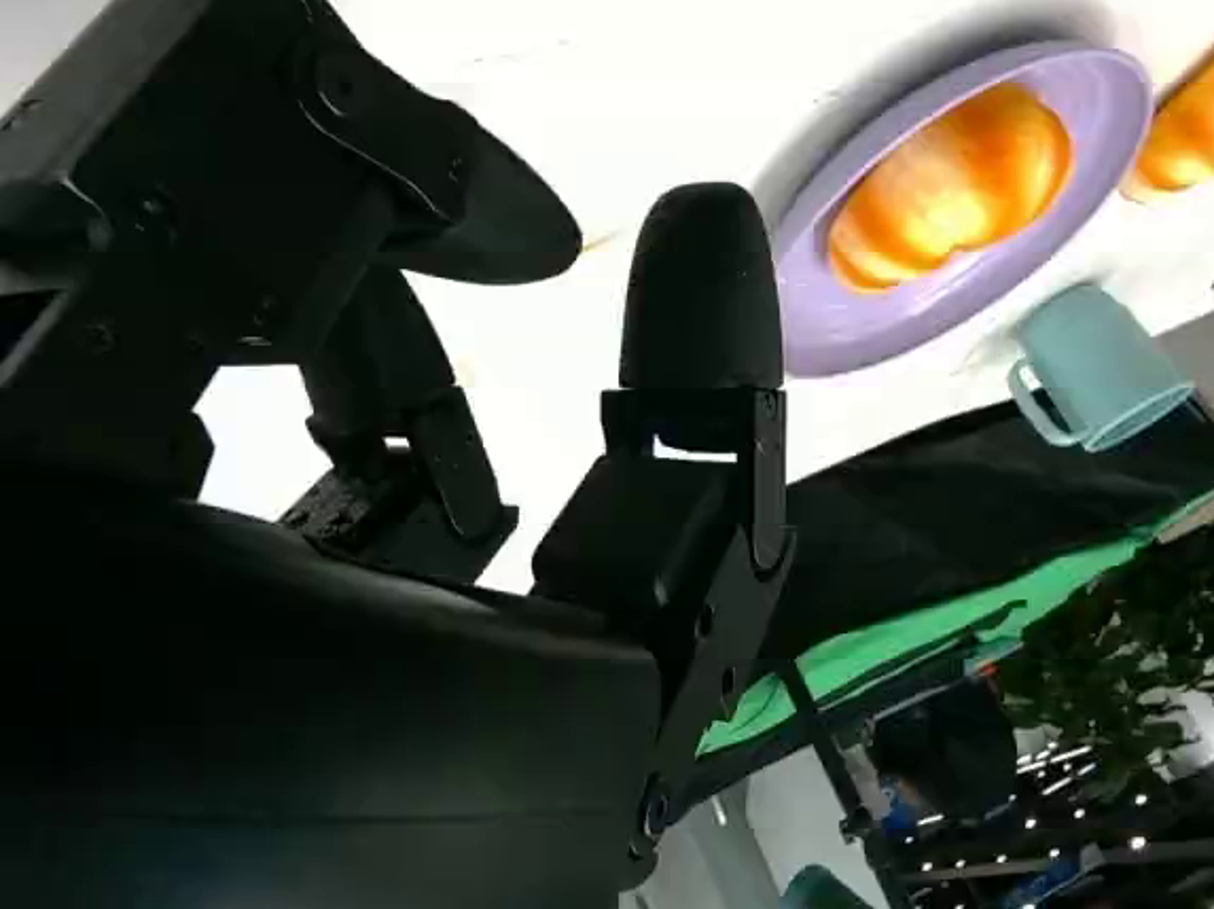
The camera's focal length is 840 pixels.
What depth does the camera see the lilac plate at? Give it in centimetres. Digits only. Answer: 43
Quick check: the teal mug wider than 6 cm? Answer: Yes
